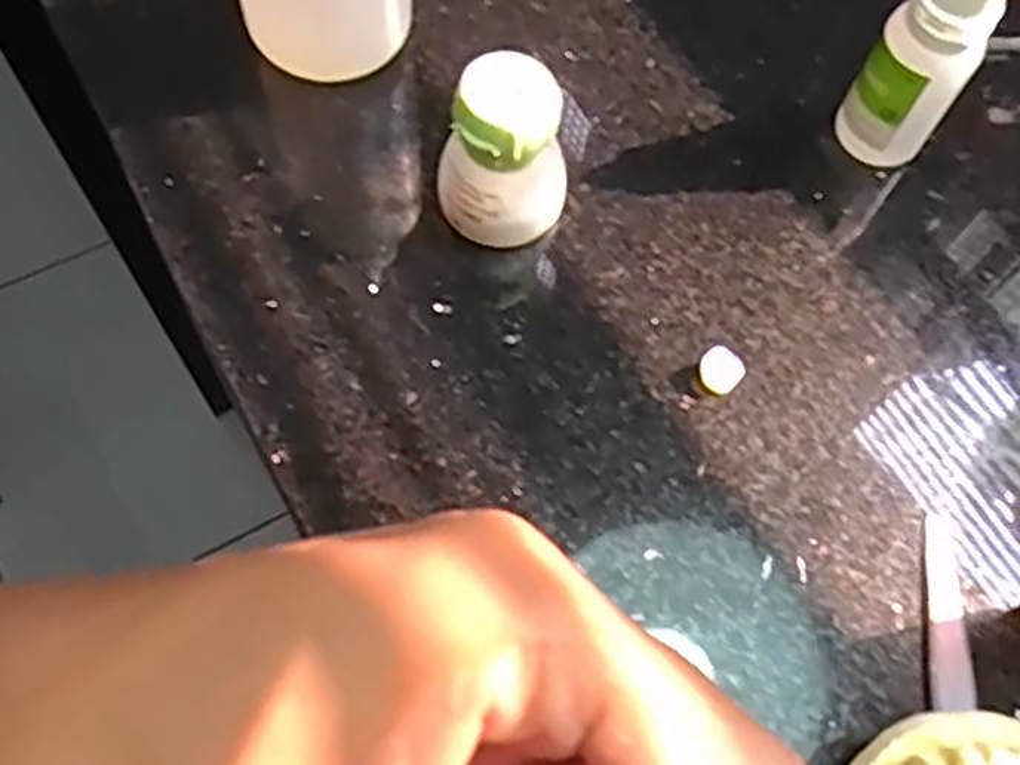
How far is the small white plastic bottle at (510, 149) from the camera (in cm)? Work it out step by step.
Opposite edges: (503, 49), (501, 248)
Physical size ≈ 5.0 cm
Size in the image = √((503 - 501)² + (248 - 49)²) = 199 px
Focal length ≈ 950 px
Distance from the camera = focal length · physical size / size in the image = 950 · 5.0 / 199 = 23.9 cm
